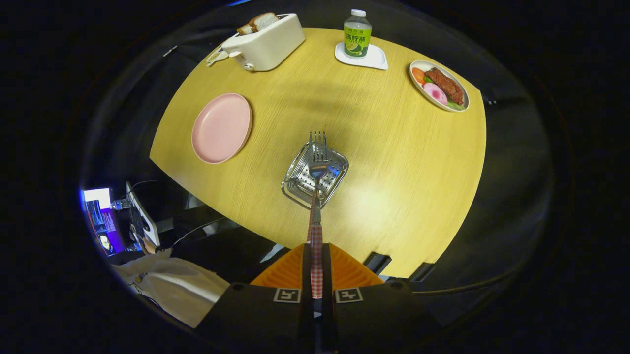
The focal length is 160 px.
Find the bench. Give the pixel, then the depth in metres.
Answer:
(393, 162), 0.307 metres

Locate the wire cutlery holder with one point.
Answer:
(295, 179)

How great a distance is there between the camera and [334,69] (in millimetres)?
304

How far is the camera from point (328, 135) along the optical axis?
321 mm

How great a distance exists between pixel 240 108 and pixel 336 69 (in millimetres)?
264

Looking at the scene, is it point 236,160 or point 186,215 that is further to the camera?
point 186,215

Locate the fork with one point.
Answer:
(317,162)

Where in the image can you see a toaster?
(266, 44)

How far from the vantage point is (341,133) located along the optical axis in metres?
0.32

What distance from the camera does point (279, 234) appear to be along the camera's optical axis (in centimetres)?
34.7

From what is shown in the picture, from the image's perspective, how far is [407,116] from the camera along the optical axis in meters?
0.29

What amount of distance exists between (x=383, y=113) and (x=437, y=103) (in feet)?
0.49

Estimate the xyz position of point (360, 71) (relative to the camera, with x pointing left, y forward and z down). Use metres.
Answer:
(-0.101, 0.295, -0.317)

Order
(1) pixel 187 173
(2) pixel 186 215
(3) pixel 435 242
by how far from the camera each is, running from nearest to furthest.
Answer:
(3) pixel 435 242 → (1) pixel 187 173 → (2) pixel 186 215

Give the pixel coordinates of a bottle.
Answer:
[357, 34]

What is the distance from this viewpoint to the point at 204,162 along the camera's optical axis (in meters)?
0.33

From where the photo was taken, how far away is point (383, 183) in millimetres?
314

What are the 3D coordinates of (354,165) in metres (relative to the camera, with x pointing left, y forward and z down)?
(-0.071, 0.318, -0.041)

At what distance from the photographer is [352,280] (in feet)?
0.26

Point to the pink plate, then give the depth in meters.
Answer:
[221,128], 0.342 meters

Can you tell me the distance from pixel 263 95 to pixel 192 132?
230mm

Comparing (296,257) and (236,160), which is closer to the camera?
(296,257)

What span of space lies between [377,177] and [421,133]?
0.16 metres
